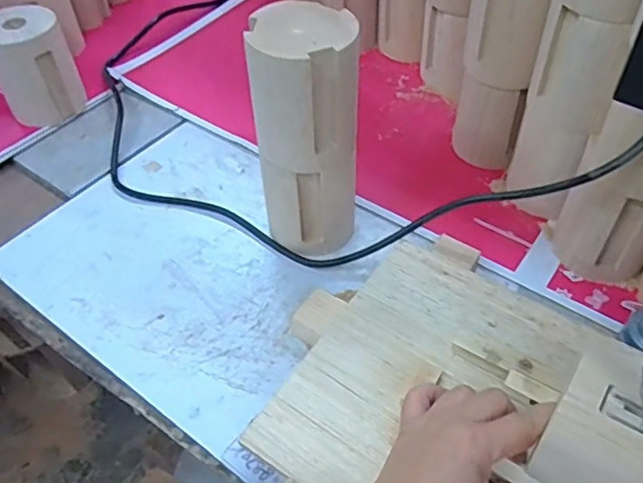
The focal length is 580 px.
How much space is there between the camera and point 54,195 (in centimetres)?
59.9

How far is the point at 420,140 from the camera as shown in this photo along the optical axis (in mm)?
625

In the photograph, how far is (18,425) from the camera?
3.890ft

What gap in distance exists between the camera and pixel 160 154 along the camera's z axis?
62.6 centimetres

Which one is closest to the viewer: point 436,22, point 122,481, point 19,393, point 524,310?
point 524,310

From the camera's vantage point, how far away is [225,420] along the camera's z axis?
424 mm

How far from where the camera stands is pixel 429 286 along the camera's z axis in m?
0.460

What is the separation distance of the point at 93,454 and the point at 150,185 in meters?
0.744

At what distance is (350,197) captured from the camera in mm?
509

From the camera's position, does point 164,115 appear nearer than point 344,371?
No

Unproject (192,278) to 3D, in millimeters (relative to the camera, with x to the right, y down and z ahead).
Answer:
(-112, 33, 512)

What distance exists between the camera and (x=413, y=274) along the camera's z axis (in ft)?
1.535

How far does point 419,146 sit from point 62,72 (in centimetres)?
39.3

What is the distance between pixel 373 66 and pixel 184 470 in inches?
28.41

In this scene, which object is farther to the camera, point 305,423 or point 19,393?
point 19,393

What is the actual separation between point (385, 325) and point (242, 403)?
0.398 feet

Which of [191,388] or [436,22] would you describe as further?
[436,22]

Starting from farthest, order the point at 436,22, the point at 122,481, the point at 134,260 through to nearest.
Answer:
the point at 122,481, the point at 436,22, the point at 134,260

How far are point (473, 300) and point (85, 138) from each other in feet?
1.500

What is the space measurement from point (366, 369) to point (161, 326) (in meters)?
0.175

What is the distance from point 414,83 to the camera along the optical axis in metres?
0.695

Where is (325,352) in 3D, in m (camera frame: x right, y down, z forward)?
(0.003, 0.081, 0.427)

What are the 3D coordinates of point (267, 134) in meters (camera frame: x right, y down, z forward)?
(-0.040, -0.079, 0.437)
